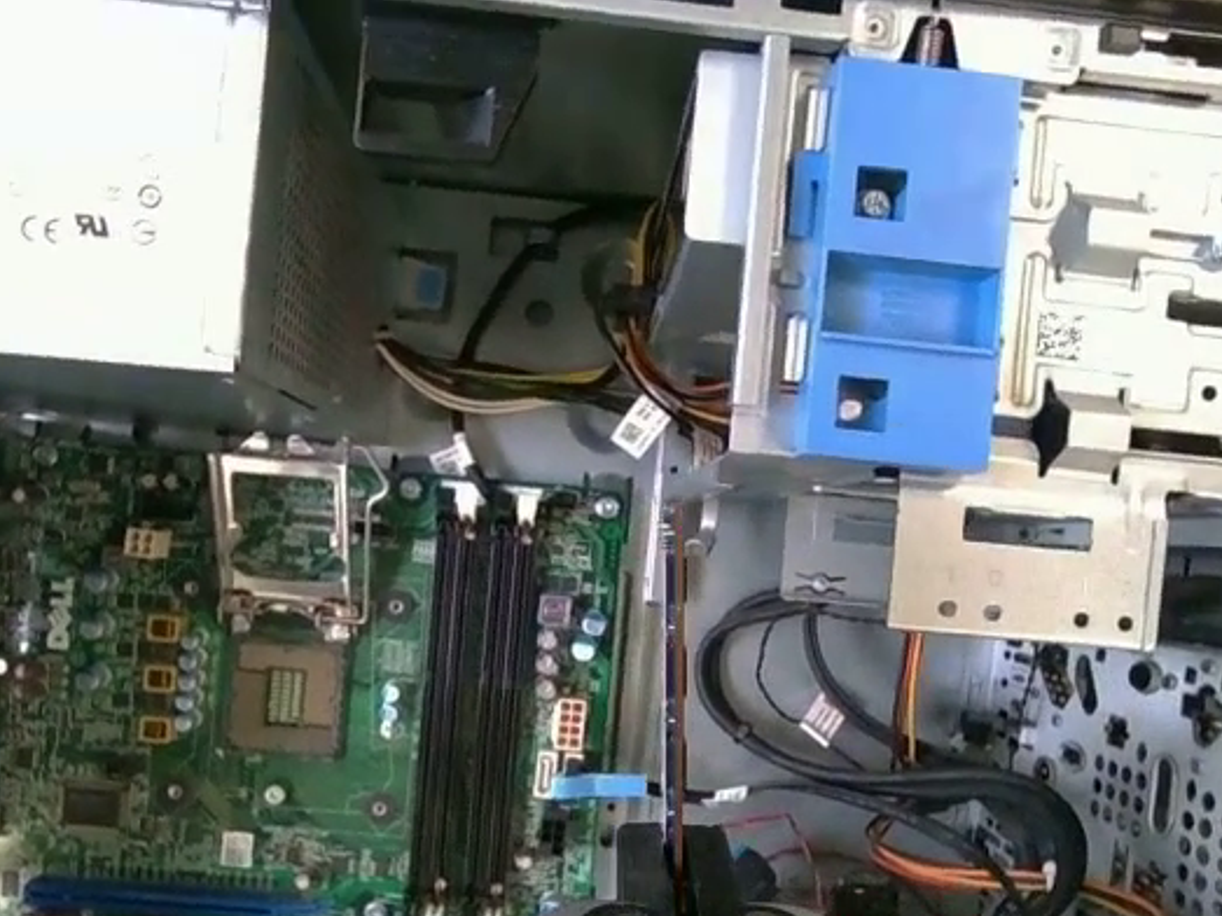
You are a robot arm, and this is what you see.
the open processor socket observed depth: 337 millimeters
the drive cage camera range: 201 millimeters
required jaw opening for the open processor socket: 40 millimeters
